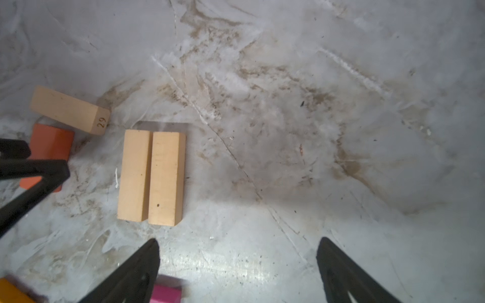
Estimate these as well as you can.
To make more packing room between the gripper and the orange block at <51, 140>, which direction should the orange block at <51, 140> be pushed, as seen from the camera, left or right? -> left
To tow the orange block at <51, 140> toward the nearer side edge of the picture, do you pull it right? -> no
